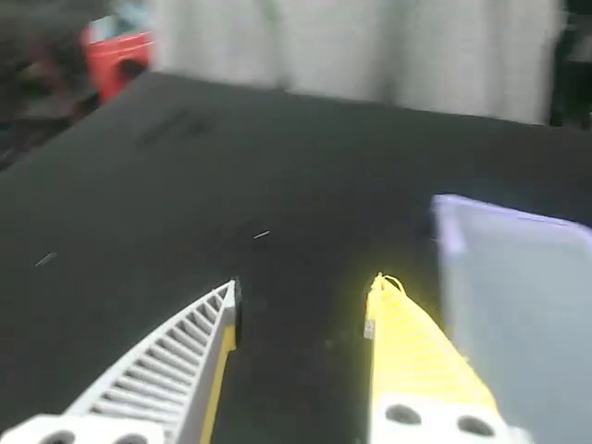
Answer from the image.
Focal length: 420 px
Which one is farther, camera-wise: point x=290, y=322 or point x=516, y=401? point x=290, y=322
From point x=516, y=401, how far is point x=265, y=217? approx. 24.6 centimeters
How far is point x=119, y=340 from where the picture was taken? approx. 32.3 centimeters
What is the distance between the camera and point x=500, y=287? approx. 32.6 centimeters
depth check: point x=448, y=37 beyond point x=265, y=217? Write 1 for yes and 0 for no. 1
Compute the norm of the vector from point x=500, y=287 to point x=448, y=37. approx. 41.9 centimeters
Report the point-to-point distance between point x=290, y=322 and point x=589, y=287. approx. 22.7 centimeters
